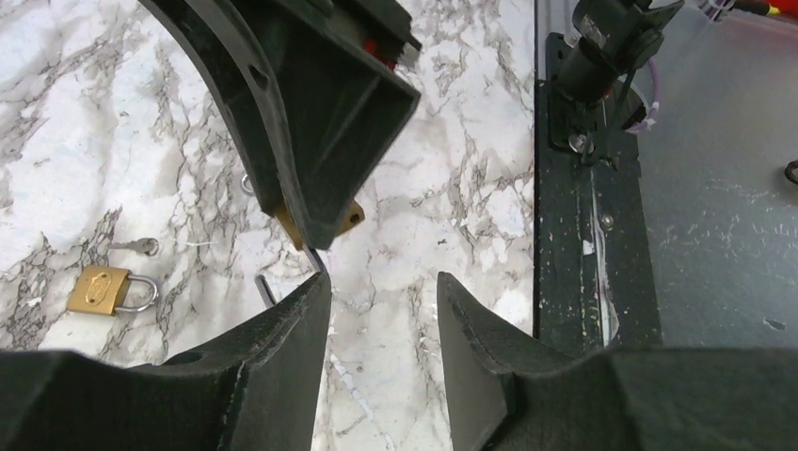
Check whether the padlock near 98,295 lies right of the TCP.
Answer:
No
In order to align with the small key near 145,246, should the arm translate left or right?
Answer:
It's left for the small key near 145,246.
